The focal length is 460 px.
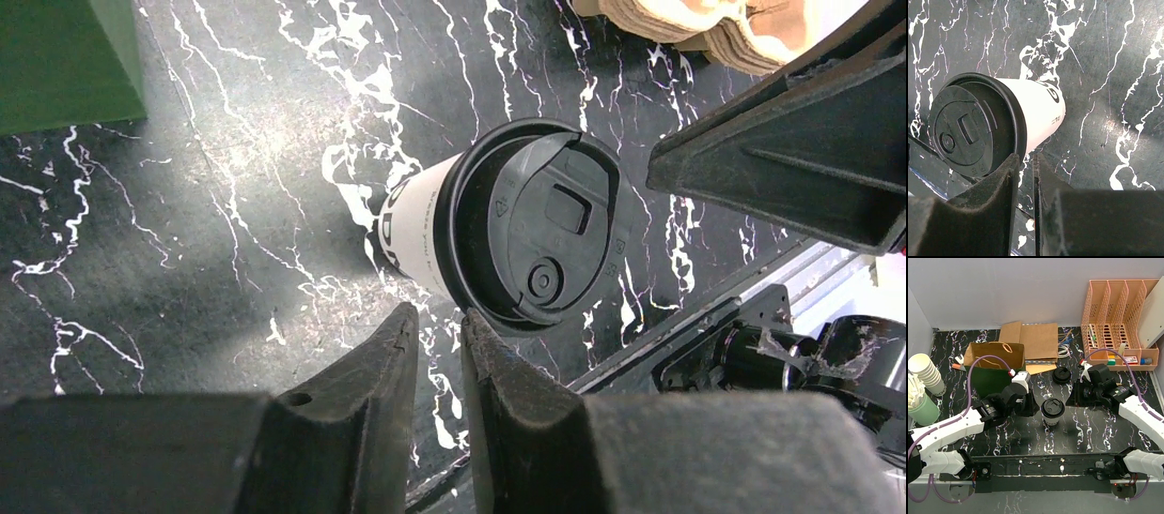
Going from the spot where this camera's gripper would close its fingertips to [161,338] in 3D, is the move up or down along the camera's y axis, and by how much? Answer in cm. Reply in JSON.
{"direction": "down", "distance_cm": 2.0}

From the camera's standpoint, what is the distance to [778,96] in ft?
0.515

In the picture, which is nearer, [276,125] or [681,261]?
[276,125]

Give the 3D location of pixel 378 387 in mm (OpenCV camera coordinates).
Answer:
(-12, 22, 83)

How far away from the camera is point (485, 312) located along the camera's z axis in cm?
17.0

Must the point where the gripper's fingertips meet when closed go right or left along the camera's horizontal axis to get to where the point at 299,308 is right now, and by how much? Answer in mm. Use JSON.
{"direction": "left", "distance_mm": 77}

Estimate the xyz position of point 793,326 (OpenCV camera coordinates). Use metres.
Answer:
(0.365, 0.068, 0.478)

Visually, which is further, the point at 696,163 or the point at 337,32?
the point at 337,32

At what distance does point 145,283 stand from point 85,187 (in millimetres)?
49

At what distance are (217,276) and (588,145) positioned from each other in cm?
18.8

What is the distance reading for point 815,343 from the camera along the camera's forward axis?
1.228ft

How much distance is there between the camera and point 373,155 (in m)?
0.268

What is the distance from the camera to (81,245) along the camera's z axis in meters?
0.207

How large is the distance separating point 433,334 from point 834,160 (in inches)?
8.36

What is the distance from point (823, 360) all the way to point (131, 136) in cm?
46.6

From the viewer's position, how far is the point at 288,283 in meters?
0.250

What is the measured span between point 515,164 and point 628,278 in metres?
0.247

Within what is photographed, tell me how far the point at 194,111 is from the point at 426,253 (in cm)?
14.3

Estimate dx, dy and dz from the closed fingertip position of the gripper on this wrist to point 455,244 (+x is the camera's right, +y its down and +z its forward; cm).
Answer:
(0.6, -2.4, 1.7)

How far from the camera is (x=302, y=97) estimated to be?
0.248 metres

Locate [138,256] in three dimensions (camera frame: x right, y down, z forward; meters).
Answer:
(-0.146, -0.002, 0.218)

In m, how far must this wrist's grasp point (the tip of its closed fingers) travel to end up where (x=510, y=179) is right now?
0.054

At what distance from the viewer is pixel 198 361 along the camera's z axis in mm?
233

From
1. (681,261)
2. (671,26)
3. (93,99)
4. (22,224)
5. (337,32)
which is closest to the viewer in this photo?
(93,99)

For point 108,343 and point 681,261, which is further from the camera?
point 681,261

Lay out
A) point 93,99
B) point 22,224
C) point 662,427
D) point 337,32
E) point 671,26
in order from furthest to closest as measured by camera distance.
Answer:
point 671,26 > point 337,32 > point 22,224 > point 93,99 > point 662,427

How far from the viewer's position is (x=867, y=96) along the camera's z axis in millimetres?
144
